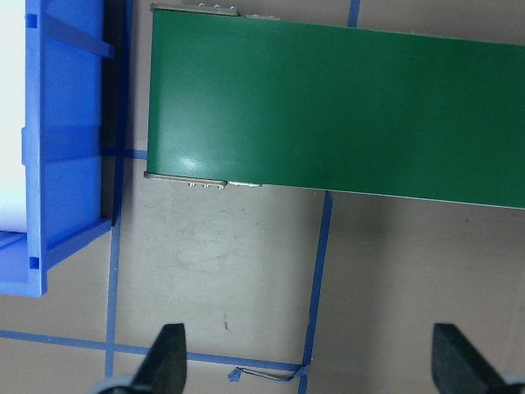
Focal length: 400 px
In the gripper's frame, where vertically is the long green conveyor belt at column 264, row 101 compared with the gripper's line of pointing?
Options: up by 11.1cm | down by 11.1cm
up by 11.1cm
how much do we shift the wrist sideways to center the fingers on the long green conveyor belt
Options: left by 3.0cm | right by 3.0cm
left by 3.0cm
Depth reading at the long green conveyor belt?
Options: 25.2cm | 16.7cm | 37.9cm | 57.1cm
37.9cm
